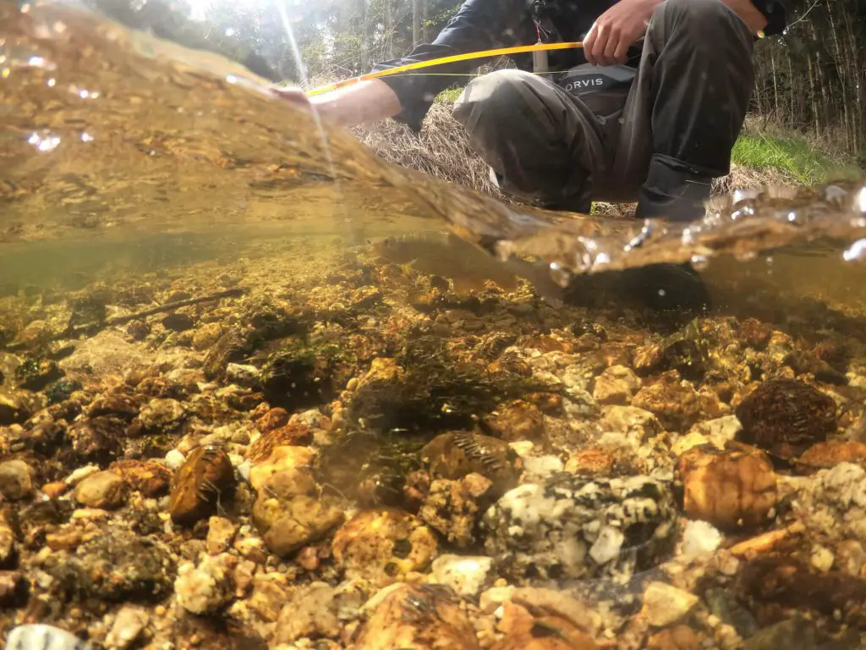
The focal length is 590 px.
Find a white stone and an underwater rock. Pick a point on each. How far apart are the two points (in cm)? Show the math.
White stone: at (463, 573), depth ~ 35.8 cm
Underwater rock: at (580, 528), depth ~ 35.4 cm
Difference across the image ~ 7.6 cm
Depth difference = 35.8 - 35.4 = 0.4 cm
Straight-line distance = sqrt(difference across the image**2 + depth difference**2) = sqrt(7.6**2 + 0.4**2) = 7.6 cm
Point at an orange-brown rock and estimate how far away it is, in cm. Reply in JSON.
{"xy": [383, 545], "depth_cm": 37.1}
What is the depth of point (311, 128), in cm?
51.4
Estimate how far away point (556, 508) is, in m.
0.361
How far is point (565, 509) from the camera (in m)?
0.360
